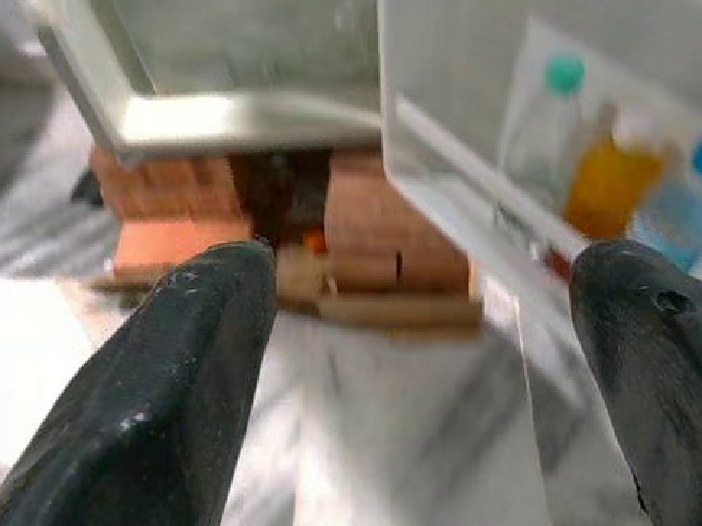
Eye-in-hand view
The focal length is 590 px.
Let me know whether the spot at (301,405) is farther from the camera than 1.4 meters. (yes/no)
no

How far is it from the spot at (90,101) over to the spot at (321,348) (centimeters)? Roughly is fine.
Straight line: 46 centimeters.

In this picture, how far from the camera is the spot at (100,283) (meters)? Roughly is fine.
I'd estimate 0.91 meters.

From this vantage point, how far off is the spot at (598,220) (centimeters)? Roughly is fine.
44 centimeters or so.

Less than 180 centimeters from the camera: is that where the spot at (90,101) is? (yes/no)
yes

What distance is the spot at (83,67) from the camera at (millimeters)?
Close to 712 millimeters.

